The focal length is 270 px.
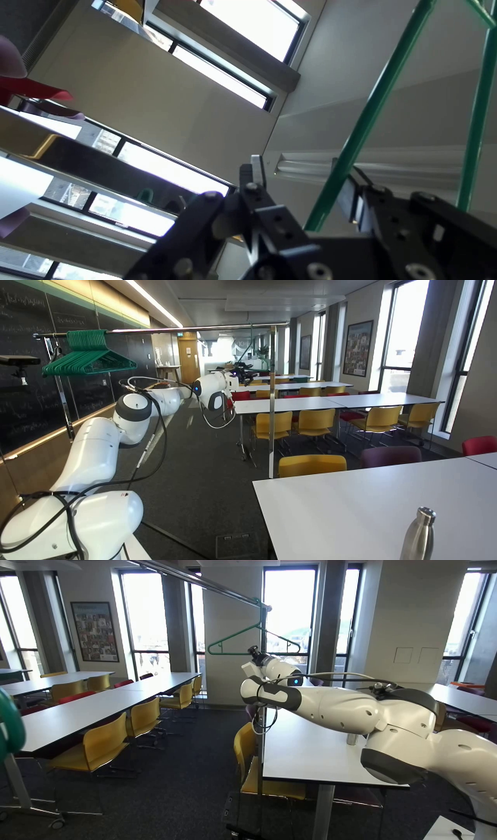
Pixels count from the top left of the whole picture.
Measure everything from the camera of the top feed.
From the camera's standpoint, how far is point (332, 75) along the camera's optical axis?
3.074 meters

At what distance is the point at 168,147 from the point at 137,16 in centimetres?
149.6

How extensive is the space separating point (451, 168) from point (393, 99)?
0.564 m

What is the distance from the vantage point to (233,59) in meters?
3.641

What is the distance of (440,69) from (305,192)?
48.96 inches

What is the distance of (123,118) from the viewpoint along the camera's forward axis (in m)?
3.167

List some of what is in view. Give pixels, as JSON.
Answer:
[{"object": "green hanger", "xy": [361, 130]}]

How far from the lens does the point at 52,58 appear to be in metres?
2.929

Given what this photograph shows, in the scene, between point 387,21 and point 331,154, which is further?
point 387,21

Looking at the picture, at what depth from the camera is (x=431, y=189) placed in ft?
3.672

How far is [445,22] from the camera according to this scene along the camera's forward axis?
1970 mm

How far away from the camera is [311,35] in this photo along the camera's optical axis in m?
4.206

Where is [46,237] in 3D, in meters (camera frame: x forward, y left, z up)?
(2.634, 1.962, -0.967)

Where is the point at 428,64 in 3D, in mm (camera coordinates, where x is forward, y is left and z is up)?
(1927, -1333, 542)

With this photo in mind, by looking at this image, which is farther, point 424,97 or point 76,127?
point 76,127

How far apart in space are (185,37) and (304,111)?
2073 mm

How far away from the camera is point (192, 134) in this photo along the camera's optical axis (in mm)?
3427
